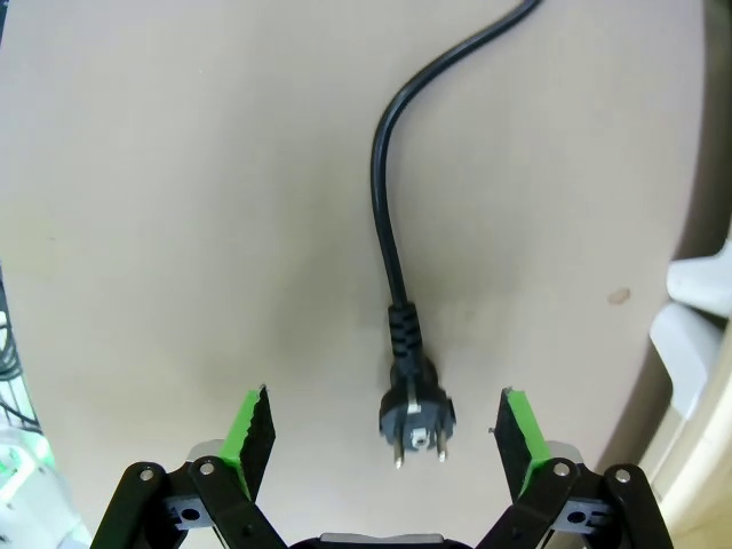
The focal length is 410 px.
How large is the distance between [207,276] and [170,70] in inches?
3.85

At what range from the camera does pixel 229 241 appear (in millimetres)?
183

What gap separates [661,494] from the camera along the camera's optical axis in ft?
0.602

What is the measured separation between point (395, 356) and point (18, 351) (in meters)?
0.230

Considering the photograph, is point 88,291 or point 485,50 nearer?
point 485,50

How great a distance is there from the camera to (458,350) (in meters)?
0.211

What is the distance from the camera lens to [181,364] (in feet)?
0.664

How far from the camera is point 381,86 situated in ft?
0.541

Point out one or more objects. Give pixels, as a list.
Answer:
- cable [386,219]

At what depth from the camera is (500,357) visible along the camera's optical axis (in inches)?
8.48

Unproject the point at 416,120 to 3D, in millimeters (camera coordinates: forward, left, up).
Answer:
(171, -22, 71)

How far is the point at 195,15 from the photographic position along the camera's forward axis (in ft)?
0.479

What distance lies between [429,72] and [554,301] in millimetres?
131

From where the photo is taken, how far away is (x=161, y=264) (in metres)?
0.183

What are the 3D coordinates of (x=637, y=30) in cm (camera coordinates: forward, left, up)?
(15.8, -14.4, 13.5)

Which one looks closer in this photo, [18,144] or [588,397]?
[18,144]

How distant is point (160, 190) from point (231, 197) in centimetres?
3.5
